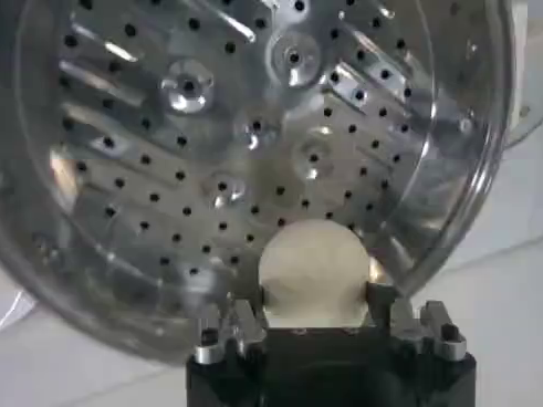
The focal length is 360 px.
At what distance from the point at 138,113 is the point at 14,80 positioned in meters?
0.064

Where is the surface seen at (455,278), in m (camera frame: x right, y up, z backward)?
(0.286, -0.116, -0.537)

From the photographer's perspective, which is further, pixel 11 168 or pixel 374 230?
pixel 374 230

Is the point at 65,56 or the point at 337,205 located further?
the point at 337,205

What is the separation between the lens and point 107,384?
0.496 m

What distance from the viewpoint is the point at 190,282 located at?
29.3 cm

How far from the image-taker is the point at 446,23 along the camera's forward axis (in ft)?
0.747

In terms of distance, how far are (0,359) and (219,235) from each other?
363 mm

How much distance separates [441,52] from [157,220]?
0.772 ft

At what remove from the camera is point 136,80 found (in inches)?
9.02

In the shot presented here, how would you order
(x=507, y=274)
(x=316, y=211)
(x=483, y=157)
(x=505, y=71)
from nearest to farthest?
1. (x=505, y=71)
2. (x=483, y=157)
3. (x=316, y=211)
4. (x=507, y=274)

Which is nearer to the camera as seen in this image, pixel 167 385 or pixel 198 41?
pixel 198 41

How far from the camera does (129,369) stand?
1.626 ft

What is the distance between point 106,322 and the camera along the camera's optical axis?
0.215m

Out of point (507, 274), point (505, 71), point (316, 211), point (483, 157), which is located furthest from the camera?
point (507, 274)

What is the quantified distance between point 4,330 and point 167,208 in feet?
1.043

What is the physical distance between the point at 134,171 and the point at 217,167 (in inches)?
2.18

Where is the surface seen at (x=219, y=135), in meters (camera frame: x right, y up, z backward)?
(-0.035, 0.047, -0.253)

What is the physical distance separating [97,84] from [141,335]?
0.154m

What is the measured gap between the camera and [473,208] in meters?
0.232

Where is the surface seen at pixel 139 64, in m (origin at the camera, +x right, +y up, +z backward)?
(-0.079, 0.084, -0.226)

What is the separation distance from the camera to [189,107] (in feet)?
0.794

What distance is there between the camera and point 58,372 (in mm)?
473
